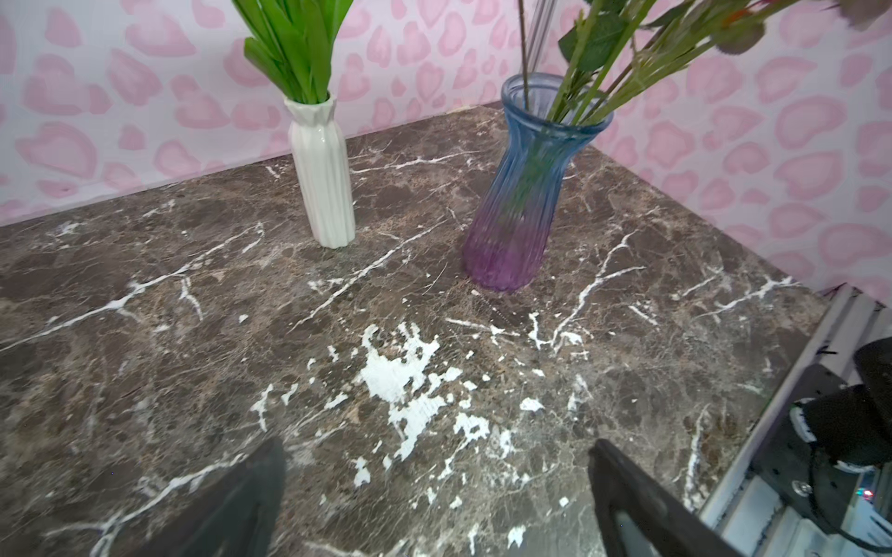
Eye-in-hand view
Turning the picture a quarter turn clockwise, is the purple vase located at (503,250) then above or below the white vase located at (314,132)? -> below
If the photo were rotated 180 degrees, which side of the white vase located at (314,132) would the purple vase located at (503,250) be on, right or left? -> left
